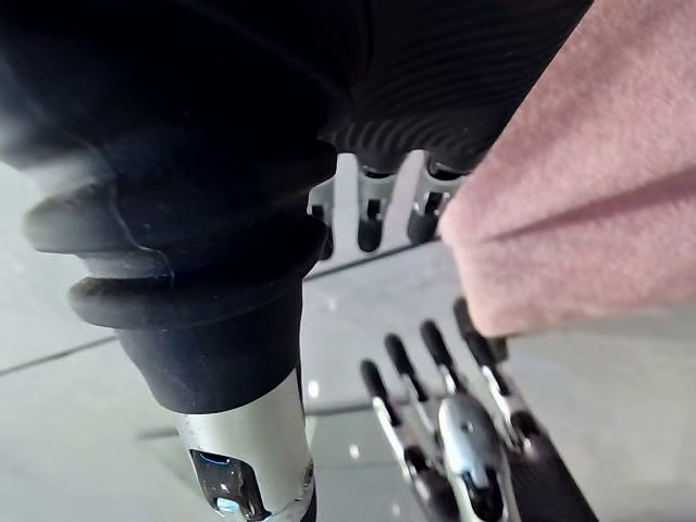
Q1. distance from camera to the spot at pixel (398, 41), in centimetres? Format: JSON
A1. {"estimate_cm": 5.4}

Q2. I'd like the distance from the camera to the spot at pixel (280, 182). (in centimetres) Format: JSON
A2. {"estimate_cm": 6.2}

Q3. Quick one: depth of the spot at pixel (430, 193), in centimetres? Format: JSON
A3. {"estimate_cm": 14.4}

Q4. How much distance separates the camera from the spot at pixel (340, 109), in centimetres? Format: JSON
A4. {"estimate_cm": 7.0}

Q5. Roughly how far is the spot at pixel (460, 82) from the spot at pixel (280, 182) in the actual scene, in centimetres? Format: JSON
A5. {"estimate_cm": 4.4}

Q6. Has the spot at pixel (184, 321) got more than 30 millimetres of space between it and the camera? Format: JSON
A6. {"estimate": true}

